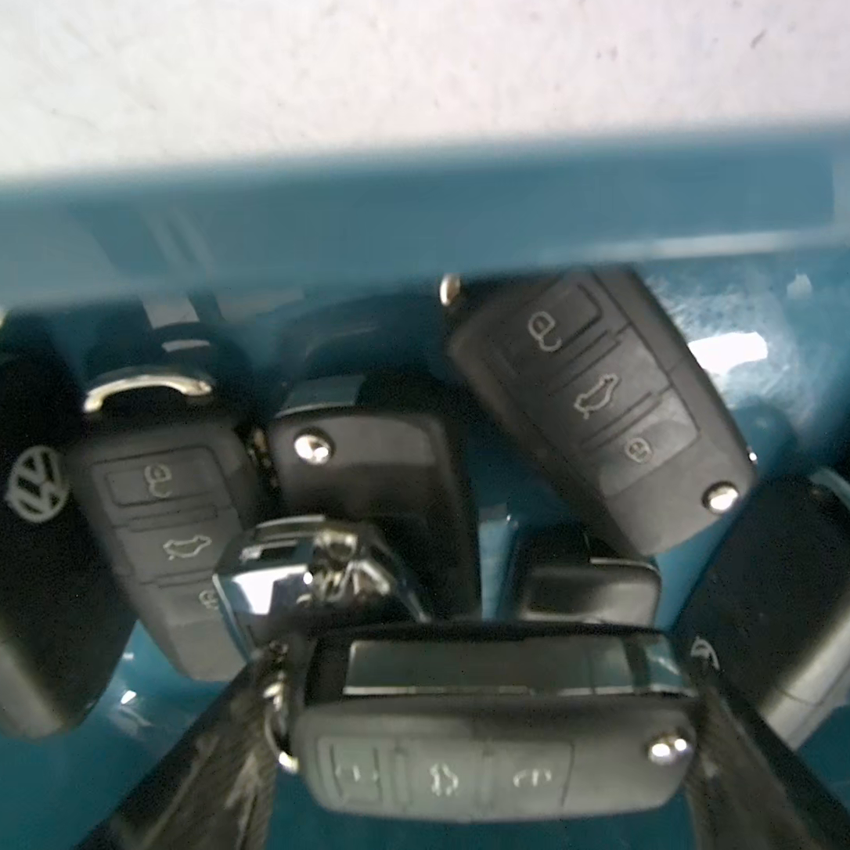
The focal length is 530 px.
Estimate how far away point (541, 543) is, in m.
0.107
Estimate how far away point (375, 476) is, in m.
0.086
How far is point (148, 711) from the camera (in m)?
0.129
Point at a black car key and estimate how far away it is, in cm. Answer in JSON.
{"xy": [571, 355], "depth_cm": 7.9}
